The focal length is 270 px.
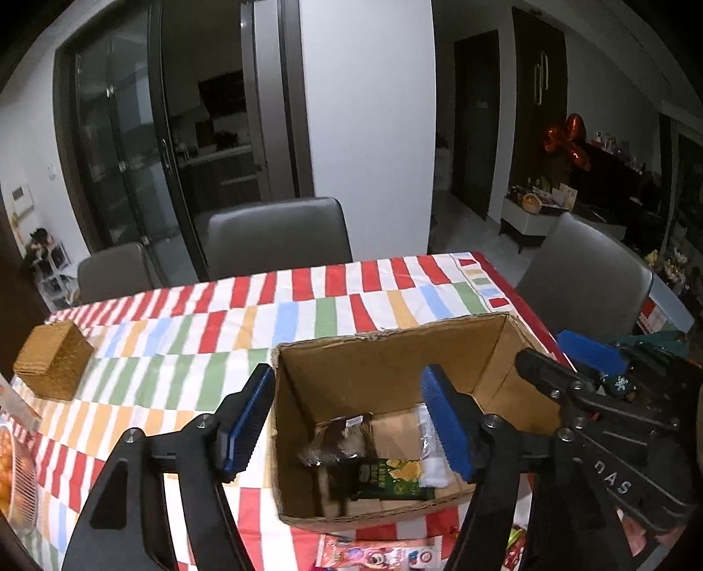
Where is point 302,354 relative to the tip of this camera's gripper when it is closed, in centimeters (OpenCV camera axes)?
(-3.8, 1.3, 9.3)

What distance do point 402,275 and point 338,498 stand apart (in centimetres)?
43.3

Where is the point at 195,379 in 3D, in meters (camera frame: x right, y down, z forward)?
(-0.244, 0.128, 0.368)

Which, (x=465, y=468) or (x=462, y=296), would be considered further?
(x=462, y=296)

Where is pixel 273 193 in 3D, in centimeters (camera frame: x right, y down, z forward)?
(-42.9, -59.8, 141.9)

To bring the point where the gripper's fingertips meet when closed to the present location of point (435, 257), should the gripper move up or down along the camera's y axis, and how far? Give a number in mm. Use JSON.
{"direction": "up", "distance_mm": 132}

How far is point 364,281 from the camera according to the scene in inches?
21.49

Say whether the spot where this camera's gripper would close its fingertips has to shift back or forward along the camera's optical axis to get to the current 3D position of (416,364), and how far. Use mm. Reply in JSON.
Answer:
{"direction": "forward", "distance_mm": 125}

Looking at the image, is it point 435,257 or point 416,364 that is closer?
point 416,364

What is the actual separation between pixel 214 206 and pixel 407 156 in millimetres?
2791

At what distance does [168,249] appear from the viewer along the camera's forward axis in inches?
56.20

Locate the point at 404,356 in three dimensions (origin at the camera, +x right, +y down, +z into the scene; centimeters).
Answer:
(5.2, 5.4, 24.4)

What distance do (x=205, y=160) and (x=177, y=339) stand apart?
10.279 feet

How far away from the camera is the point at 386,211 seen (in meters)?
1.326

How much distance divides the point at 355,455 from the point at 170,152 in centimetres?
153.7

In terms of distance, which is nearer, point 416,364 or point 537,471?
point 537,471

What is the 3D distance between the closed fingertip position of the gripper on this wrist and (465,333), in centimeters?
15.5

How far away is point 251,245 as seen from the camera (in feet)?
2.145

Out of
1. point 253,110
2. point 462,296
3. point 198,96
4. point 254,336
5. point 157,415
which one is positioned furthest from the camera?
point 198,96

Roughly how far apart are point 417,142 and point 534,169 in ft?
5.425

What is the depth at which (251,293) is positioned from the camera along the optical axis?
53.0cm

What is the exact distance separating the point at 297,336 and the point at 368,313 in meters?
0.129

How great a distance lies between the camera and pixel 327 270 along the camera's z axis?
580 millimetres

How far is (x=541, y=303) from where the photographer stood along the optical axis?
665 mm

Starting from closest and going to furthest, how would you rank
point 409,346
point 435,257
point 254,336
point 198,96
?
point 409,346 → point 254,336 → point 435,257 → point 198,96

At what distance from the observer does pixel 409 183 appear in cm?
123.9

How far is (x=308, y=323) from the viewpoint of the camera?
1.503 ft
